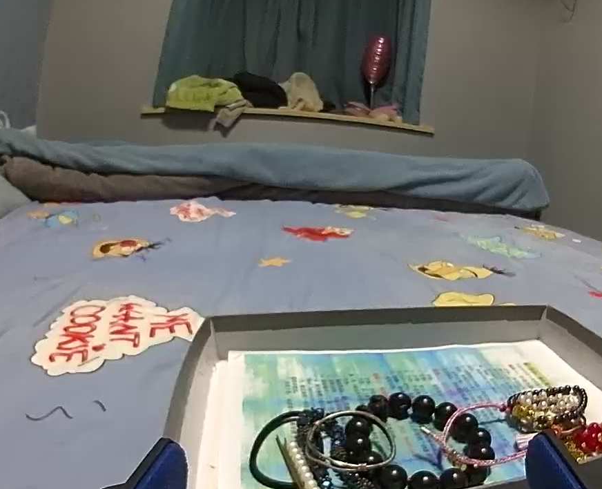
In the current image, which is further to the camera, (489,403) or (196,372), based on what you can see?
(196,372)

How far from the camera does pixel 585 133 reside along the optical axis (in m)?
1.86

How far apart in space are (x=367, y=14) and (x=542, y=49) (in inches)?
47.71

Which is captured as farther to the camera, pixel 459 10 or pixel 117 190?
pixel 459 10

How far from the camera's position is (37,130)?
2060mm

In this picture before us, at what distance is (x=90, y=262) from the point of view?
0.56 m

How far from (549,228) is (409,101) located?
1.54 meters

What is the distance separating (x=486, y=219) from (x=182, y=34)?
1.98m

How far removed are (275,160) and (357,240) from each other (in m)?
0.53

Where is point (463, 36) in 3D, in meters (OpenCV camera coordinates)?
(0.918, -1.311, 2.236)

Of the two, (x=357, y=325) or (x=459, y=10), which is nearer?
(x=357, y=325)

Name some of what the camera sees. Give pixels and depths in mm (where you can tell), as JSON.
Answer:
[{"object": "pearl-and-dark-bead bracelet", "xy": [548, 407]}, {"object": "pearl strand", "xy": [306, 473]}, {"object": "pink cord", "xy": [487, 463]}, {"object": "folded blanket", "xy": [254, 169], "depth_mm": 1148}, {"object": "cluttered window sill", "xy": [289, 106]}, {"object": "black bead bracelet", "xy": [427, 425]}]

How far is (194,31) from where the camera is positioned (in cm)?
226.3

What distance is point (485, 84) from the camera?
7.579 ft

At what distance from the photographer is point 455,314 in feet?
1.07

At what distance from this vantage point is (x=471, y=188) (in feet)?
3.88

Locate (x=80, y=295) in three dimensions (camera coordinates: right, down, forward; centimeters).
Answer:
(-24.5, 4.6, 42.3)

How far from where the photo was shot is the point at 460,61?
2.27 metres
